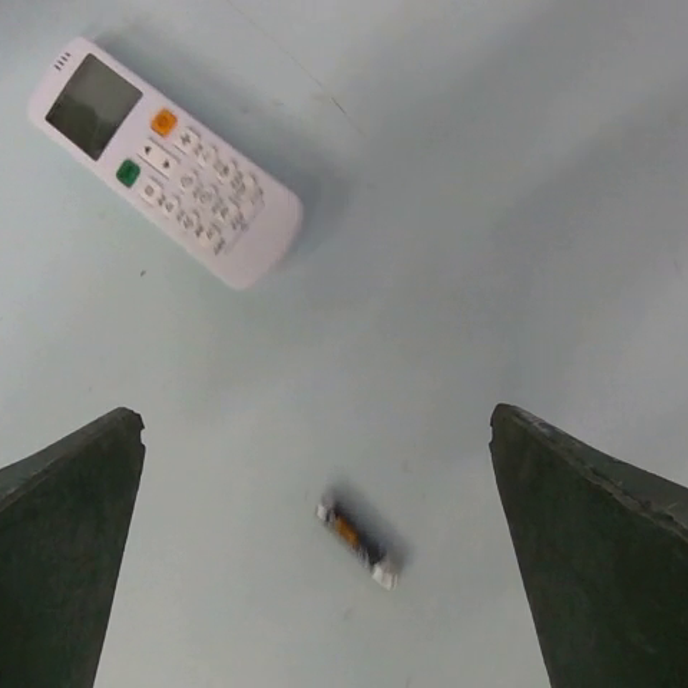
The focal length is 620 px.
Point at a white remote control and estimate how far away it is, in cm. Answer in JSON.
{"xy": [217, 204], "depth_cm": 25.5}
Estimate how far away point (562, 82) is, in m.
0.249
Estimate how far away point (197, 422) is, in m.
0.276
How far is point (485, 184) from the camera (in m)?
0.253
